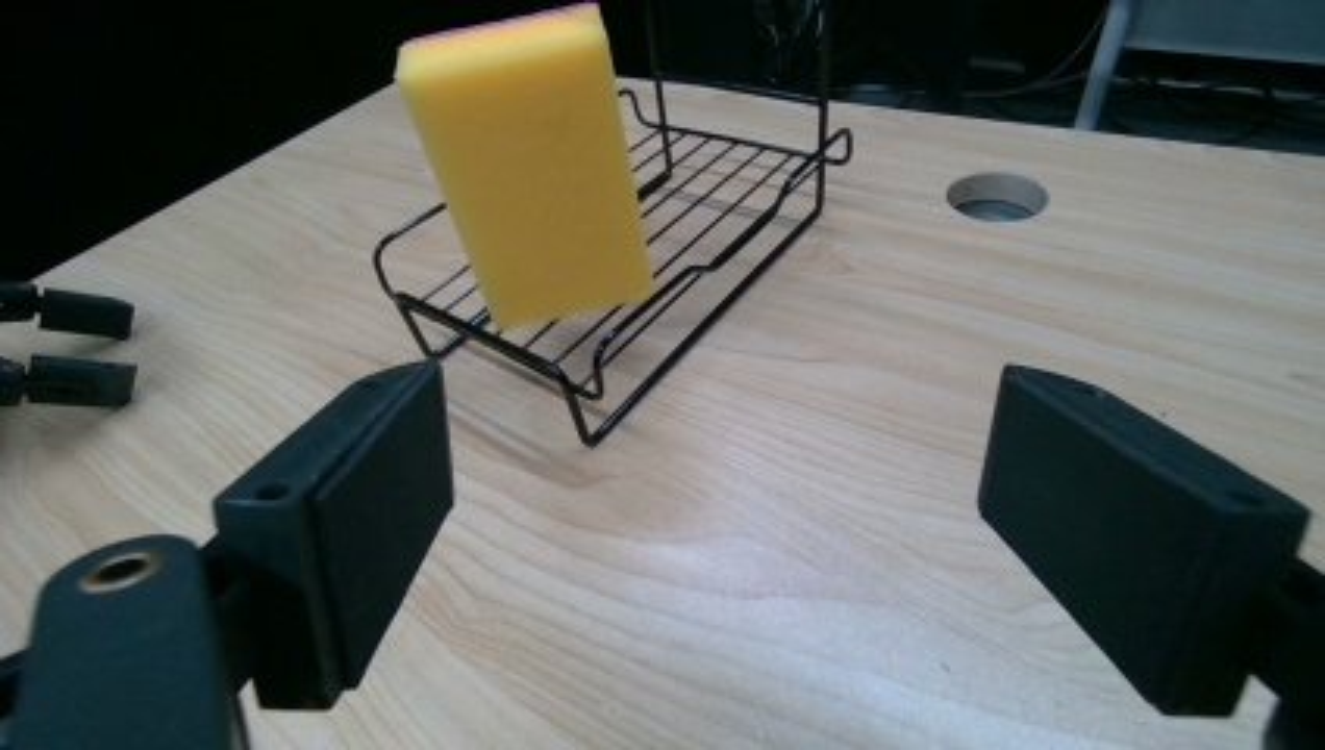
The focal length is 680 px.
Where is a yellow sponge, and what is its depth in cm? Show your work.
Pixel: (507, 82)
Edges: (442, 187), (625, 149)
Size in the image = √((625 - 442)² + (187 - 149)²) = 187 px
Actual size ≈ 6.6 cm
Distance from the camera = focal length · actual size / size in the image = 680 · 6.6 / 187 = 24.0 cm
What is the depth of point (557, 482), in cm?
27.1
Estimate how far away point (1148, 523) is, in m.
0.07
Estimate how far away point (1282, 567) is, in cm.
6.3
